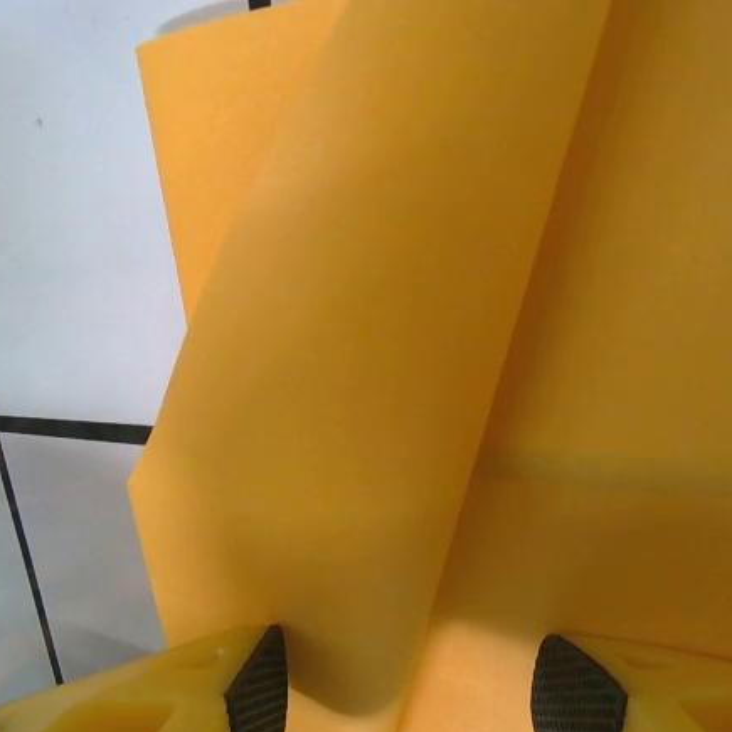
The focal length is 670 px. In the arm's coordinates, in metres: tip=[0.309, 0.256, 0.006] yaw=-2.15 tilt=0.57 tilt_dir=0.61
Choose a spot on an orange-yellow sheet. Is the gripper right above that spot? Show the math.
Orange-yellow sheet: pixel (684, 483)
Spot straight below the gripper: (426, 656)
Offset right in the picture ~ 0.033 m
Offset up in the picture ~ 0.032 m
Picture right, in the arm's axes = (cos(yaw), sin(yaw)) = (cos(-2.15), sin(-2.15)) = (-0.547, -0.837)
Picture up, in the arm's axes = (-sin(yaw), cos(yaw)) = (0.837, -0.547)
Move = offset right * picture right + offset up * picture up = 0.033 * (-0.547, -0.837) + 0.032 * (0.837, -0.547) = (0.009, -0.045) m
Goal = tip + move = (0.309, 0.256) + (0.009, -0.045) = (0.318, 0.211) m
Distance to move = sqrt(0.009**2 + (-0.045)**2) = 0.046 m
Lined up (within 0.02 m)? 0.046 >= 0.02, so no
